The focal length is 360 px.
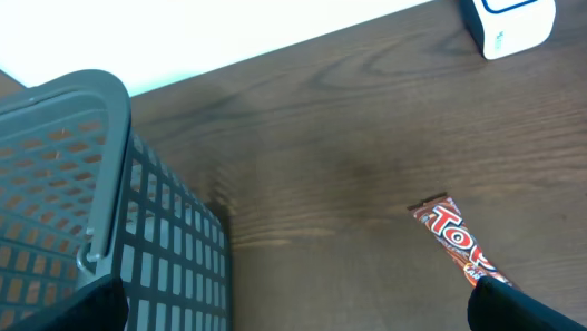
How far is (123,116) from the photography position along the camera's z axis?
27.4 centimetres

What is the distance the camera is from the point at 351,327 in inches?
16.56

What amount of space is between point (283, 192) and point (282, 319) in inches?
6.77

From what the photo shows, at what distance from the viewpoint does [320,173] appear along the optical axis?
0.52m

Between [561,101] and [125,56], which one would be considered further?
[125,56]

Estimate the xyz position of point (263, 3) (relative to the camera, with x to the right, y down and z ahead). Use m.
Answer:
(-0.049, -0.261, 0.585)

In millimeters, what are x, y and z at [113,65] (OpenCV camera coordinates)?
(-334, -185, 667)

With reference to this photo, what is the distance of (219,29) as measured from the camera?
62.1 centimetres

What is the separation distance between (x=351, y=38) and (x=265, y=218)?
1.115ft

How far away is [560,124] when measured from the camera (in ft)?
1.48

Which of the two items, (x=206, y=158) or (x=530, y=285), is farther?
(x=206, y=158)

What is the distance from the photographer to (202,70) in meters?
0.70

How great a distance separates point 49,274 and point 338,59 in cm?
53.1

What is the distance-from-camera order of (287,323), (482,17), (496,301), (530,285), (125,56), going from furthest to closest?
(125,56)
(482,17)
(287,323)
(530,285)
(496,301)

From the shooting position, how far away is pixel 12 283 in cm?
42.5

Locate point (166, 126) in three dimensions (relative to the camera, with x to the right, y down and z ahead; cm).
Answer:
(-23.3, -7.1, 66.2)

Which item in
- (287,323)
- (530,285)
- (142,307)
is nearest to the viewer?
(142,307)

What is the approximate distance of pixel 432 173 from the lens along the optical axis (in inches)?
18.61

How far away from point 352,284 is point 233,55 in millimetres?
459

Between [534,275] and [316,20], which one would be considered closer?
[534,275]

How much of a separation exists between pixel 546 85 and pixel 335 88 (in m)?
0.29

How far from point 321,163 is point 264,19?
0.889 feet

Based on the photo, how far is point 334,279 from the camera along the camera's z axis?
45.1cm
